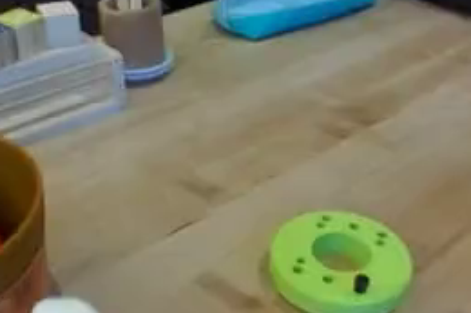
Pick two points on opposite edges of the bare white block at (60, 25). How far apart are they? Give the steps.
Real size ≈ 3.5 cm
Opposite edges: (56, 3), (65, 45)
Size in pixels = √((65 − 56)² + (45 − 3)²) = 43 px
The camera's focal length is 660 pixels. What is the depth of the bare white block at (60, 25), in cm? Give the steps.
Distance from the camera = focal length × real size / size in pixels = 660 × 3.5 / 43 = 53.7 cm
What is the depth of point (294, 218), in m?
0.47
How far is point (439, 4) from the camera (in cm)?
81.6
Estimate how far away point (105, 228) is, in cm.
45.7
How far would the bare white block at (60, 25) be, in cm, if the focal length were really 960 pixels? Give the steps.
Distance from the camera = focal length × real size / size in pixels = 960 × 3.5 / 43 = 78.1 cm
